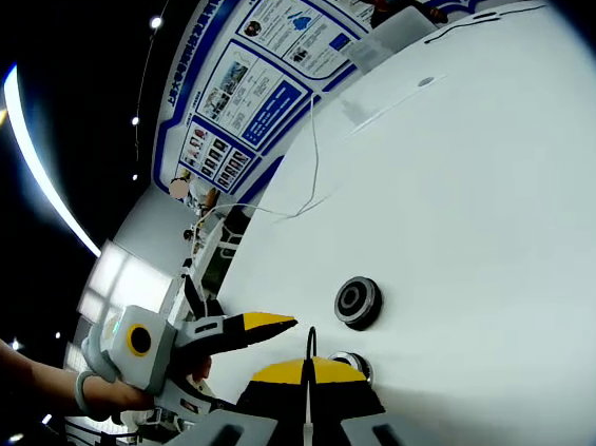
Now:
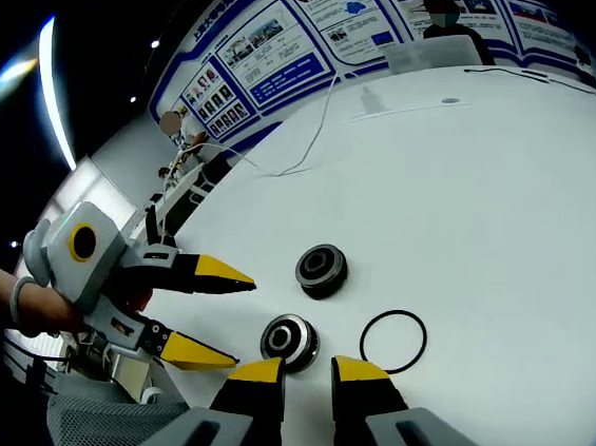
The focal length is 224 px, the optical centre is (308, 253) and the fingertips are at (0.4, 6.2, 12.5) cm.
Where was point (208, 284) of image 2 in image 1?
[258, 333]
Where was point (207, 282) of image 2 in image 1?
[257, 332]
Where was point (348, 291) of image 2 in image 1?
[386, 317]
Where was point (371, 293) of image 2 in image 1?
[407, 315]
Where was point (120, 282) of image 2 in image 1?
[180, 359]
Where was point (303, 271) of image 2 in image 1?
[341, 309]
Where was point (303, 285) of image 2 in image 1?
[345, 321]
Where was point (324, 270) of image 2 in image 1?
[360, 303]
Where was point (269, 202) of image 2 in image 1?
[294, 246]
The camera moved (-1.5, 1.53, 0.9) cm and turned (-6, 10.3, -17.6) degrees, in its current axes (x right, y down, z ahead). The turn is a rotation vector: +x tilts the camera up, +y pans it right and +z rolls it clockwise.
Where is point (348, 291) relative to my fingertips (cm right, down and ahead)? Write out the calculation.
Same point in image 1: (386, 317)
Lens distortion: too large to triangulate
Depth by eye ≈ 16.8 cm
Right of the camera ≈ 3.1 cm
Down from the camera ≈ 3.0 cm
From the fingertips = (right, down, depth) − fingertips = (3.1, 3.0, 16.8) − (0.4, 6.2, 12.5) = (2.7, -3.2, 4.3) cm
Between the fingers? no
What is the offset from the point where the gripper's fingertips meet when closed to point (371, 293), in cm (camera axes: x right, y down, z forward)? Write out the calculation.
Same point in image 1: (407, 315)
Lens distortion: too large to triangulate
Depth by eye ≈ 15.6 cm
Right of the camera ≈ 4.6 cm
Down from the camera ≈ 3.0 cm
From the fingertips = (right, down, depth) − fingertips = (4.6, 3.0, 15.6) − (0.4, 6.2, 12.5) = (4.2, -3.2, 3.1) cm
Between the fingers? no
